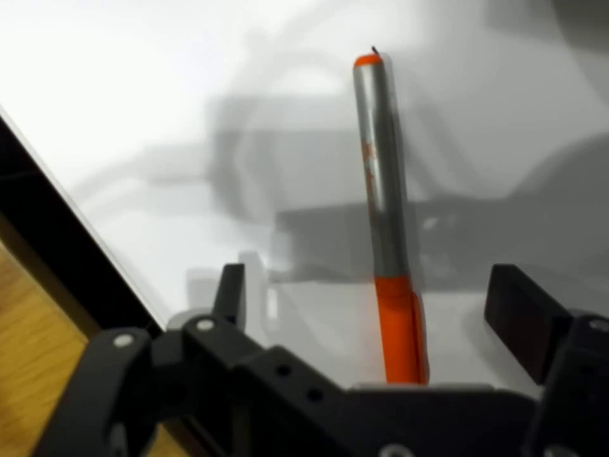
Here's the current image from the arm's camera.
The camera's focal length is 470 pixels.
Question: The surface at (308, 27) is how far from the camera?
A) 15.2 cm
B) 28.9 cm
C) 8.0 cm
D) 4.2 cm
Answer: A) 15.2 cm

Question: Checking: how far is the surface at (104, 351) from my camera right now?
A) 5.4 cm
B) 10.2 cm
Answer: B) 10.2 cm

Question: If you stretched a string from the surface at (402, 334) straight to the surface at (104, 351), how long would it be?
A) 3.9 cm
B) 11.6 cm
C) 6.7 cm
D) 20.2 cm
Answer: B) 11.6 cm

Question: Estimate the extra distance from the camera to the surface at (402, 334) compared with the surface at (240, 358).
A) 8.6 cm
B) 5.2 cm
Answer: A) 8.6 cm

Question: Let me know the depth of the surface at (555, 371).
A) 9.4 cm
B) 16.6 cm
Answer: A) 9.4 cm

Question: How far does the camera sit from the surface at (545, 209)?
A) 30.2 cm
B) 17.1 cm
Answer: B) 17.1 cm

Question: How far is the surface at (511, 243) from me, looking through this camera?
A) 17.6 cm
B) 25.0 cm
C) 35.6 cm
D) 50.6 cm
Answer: A) 17.6 cm

